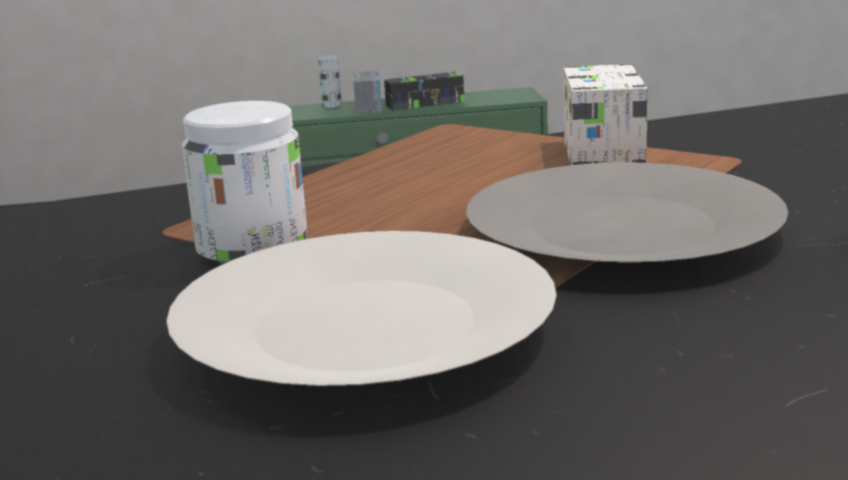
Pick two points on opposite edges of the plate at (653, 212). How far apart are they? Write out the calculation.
Physical span ≈ 23.1 cm
Opposite edges: (467, 212), (787, 212)
Span in the image = 787 - 467 = 320 px
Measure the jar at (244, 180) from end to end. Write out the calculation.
Physical span ≈ 11.4 cm
Opposite edges: (234, 102), (254, 251)
Span in the image = √((254 - 234)² + (251 - 102)²) = 150 px
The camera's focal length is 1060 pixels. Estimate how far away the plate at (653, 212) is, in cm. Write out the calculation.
Depth = focal length · physical span / span in the image = 1060 · 23.1 / 320 = 76.5 cm
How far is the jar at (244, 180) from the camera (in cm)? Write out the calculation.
Depth = focal length · physical span / span in the image = 1060 · 11.4 / 150 = 80.6 cm
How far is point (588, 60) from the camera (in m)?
3.942
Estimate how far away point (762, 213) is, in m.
0.769
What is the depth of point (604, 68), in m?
1.004
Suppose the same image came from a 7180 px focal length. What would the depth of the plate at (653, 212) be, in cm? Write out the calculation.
Depth = focal length · physical span / span in the image = 7180 · 23.1 / 320 = 518.3 cm
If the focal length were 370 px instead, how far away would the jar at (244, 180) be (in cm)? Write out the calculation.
Depth = focal length · physical span / span in the image = 370 · 11.4 / 150 = 28.1 cm
